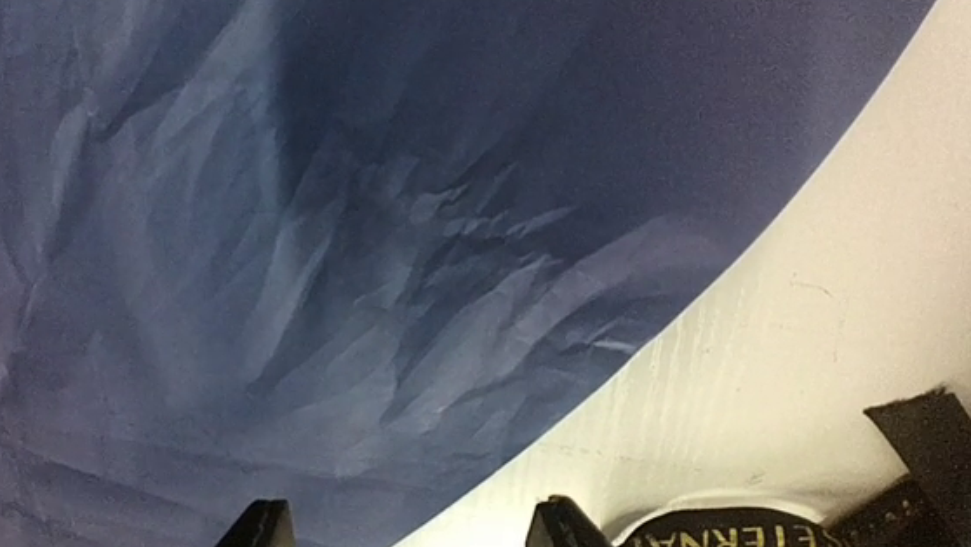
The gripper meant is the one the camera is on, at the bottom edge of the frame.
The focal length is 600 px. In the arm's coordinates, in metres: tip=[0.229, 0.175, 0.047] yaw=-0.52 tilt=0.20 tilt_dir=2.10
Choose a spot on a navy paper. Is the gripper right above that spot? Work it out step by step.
Navy paper: pixel (307, 141)
Where the gripper would land: (456, 357)
Error right in the image: about -0.033 m
Error up in the image: about 0.052 m
Image right, in the arm's axes = (cos(yaw), sin(yaw)) = (cos(-0.52), sin(-0.52)) = (0.868, -0.497)
Image up, in the arm's axes = (-sin(yaw), cos(yaw)) = (0.497, 0.868)
Move = error right * image right + error up * image up = -0.033 * (0.868, -0.497) + 0.052 * (0.497, 0.868) = (-0.003, 0.062) m
New position = tip + move = (0.229, 0.175) + (-0.003, 0.062) = (0.226, 0.237) m
Distance to move = sqrt((-0.003)^2 + 0.062^2) = 0.062 m
Lined up (within 0.02 m)? 0.062 >= 0.02, so no
